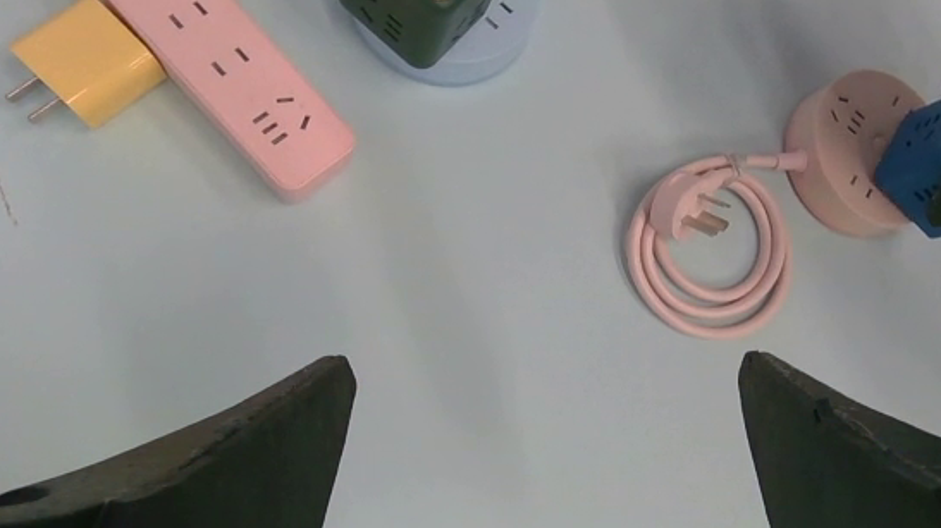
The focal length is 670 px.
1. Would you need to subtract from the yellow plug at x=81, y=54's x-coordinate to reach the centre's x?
no
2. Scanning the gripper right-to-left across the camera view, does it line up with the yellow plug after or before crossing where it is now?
after
